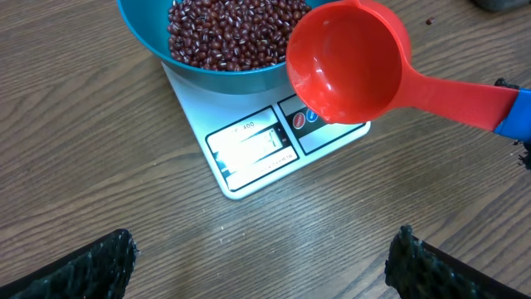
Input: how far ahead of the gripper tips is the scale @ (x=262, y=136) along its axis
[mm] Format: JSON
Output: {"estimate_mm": 152}
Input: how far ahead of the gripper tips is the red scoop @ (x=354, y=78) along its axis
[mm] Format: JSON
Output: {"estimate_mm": 92}
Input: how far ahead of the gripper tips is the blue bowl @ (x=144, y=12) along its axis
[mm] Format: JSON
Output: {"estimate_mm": 172}
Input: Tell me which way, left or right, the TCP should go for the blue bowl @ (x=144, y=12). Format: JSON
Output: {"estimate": "left"}
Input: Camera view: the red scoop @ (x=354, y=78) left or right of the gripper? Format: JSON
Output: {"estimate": "right"}
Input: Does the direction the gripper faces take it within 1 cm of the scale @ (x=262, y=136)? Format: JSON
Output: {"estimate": false}
